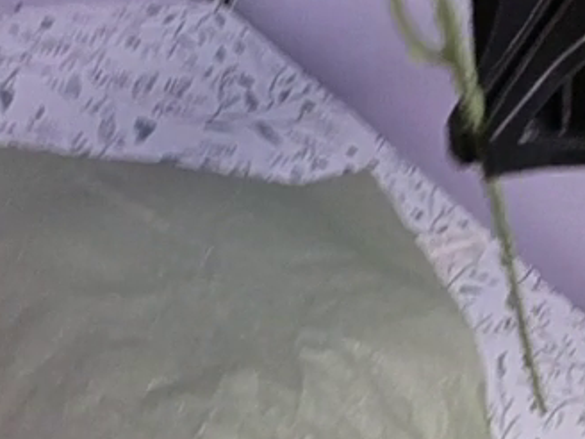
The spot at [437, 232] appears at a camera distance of 579 mm.
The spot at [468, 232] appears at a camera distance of 607 mm.
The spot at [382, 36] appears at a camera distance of 685 mm.
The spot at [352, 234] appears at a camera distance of 465 mm.
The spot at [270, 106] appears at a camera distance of 613 mm.
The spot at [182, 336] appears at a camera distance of 354 mm.
